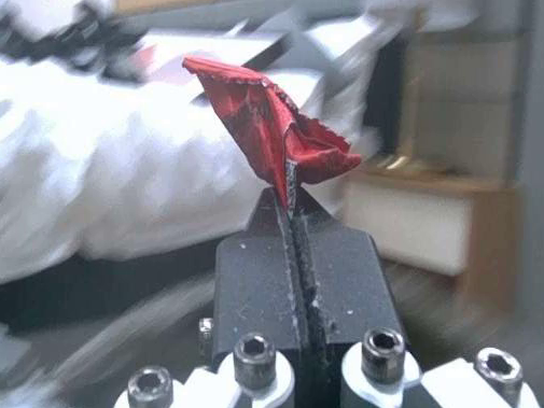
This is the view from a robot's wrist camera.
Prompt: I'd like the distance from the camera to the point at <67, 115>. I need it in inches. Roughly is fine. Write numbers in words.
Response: Thirty-three inches.

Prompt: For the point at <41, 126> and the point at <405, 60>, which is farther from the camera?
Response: The point at <405, 60>.

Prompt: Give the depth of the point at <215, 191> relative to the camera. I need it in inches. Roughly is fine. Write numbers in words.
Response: Forty-two inches.

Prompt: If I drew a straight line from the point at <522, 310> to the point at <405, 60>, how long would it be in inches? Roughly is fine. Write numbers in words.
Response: Twenty-four inches.

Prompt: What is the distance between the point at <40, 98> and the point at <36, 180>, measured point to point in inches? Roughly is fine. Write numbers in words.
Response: Four inches.

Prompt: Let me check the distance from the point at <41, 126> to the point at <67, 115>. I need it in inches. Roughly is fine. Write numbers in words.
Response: Two inches.

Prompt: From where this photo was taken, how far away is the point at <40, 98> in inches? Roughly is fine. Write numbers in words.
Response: Thirty-two inches.

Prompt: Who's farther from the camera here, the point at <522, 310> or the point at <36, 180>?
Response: The point at <522, 310>.

